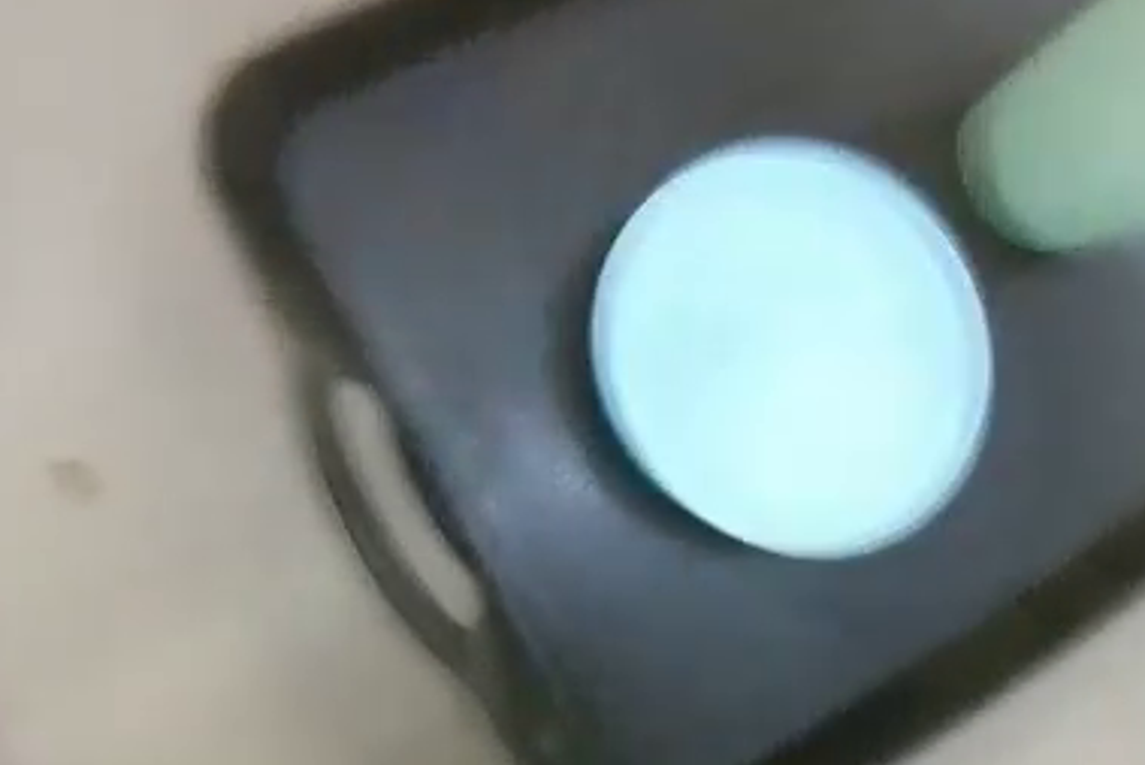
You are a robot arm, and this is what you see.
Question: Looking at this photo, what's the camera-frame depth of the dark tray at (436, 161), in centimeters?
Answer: 34.0 cm

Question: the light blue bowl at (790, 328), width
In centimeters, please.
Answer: 12.3 cm

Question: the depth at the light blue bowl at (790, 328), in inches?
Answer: 12.0 in

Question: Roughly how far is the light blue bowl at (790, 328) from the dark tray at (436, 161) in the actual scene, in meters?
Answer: 0.129 m

